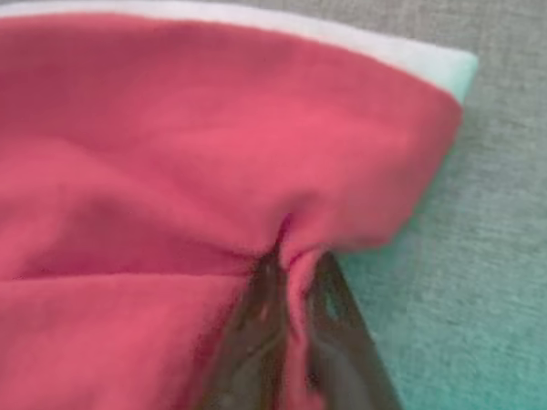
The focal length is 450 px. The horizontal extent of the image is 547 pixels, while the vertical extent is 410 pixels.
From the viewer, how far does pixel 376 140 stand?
0.295ft

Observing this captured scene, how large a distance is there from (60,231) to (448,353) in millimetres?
84

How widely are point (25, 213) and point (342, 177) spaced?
6.9cm

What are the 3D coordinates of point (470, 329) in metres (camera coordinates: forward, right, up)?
(0.086, 0.039, -0.025)

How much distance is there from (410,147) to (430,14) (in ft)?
0.13

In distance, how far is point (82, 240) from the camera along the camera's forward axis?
0.10m

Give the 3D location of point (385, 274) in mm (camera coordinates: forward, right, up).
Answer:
(94, 24, -15)

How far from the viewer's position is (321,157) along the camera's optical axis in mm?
89

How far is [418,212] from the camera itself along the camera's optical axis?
9.5cm

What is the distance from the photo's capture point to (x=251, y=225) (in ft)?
0.30

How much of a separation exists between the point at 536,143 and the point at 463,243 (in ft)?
0.09

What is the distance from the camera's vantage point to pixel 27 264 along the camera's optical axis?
0.324ft

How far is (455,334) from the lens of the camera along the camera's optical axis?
8.7 cm

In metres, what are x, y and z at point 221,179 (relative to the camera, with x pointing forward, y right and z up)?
(0.093, -0.010, 0.005)

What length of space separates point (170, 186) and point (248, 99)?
0.082 feet

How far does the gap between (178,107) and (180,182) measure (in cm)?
1.7

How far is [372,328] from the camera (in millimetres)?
91

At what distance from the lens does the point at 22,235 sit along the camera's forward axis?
0.10 m
